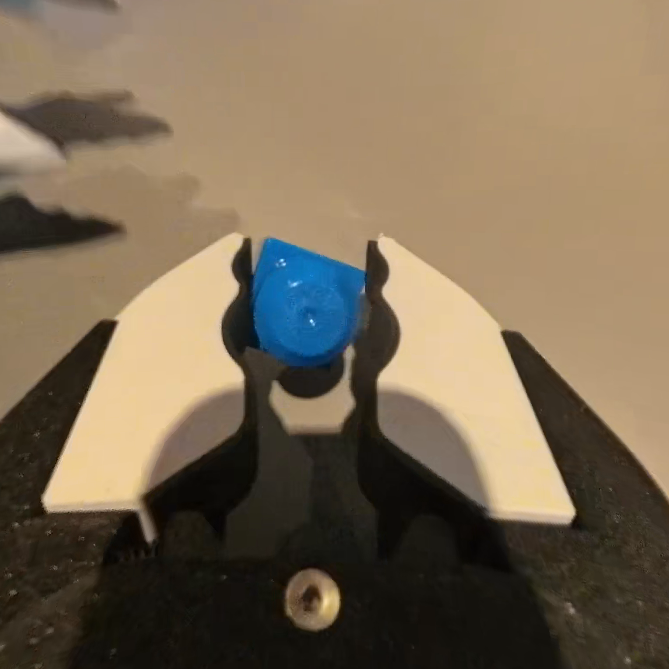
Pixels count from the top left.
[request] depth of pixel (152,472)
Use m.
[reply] Roughly 0.066 metres.
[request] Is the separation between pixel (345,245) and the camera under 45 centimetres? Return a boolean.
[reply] true
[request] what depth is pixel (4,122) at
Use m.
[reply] Close to 0.143 metres.
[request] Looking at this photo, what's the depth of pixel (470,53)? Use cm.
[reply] Around 23.2 centimetres.
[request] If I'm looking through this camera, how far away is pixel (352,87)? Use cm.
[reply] About 23.4 centimetres.
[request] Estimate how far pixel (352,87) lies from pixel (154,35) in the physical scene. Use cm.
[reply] They're about 14.4 centimetres apart.
